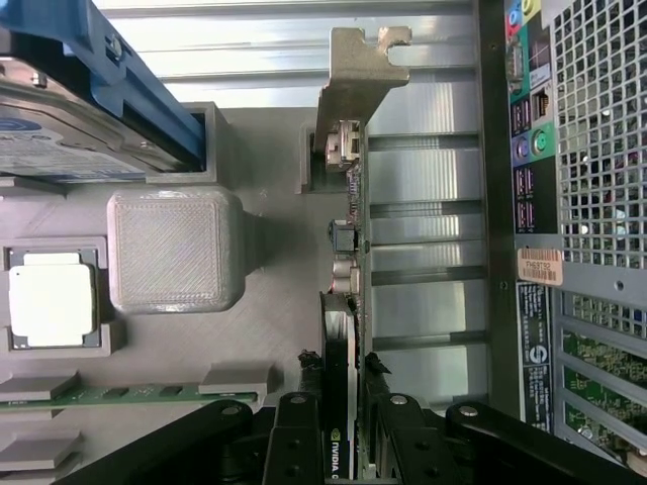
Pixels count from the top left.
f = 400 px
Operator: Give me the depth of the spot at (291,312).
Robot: About 23.2 centimetres.
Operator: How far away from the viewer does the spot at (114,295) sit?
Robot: About 8.8 centimetres.
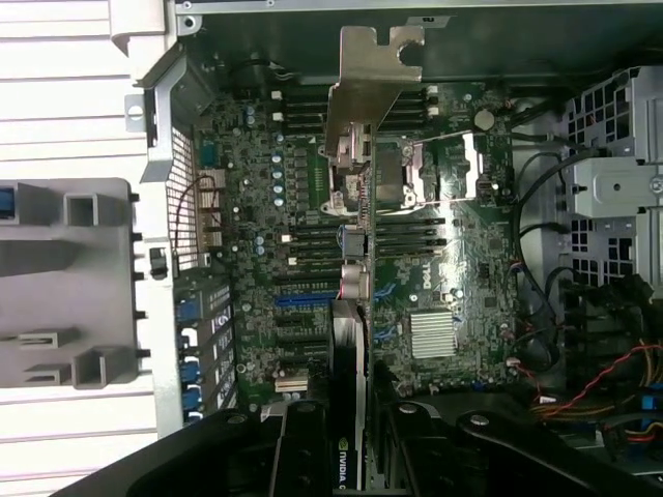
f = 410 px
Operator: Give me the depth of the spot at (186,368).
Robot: About 27.9 centimetres.
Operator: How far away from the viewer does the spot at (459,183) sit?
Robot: About 40.0 centimetres.
